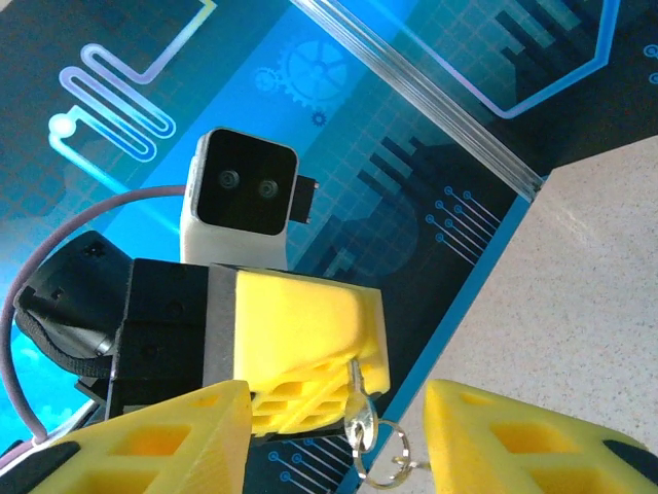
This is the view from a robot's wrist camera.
How far does the camera sit from the key at (359, 403)?
Roughly 0.100m from the viewpoint.
Please tell me whether the surface at (184, 75) or the surface at (249, 198) is farther from the camera.
That would be the surface at (184, 75).
Seen from the camera, which is farther off, the surface at (34, 283) or the surface at (185, 118)?
My answer is the surface at (185, 118).
Kindly provide the distance between the surface at (522, 455) and the key at (359, 403).
That's roughly 0.046m.
how far apart the surface at (300, 310) and the surface at (185, 118)
0.714m
Calculate the distance from the surface at (249, 198) to the surface at (184, 75).
Estimated: 0.663m.
At what distance from the camera does the surface at (522, 455) appear?
I'd estimate 0.060m.
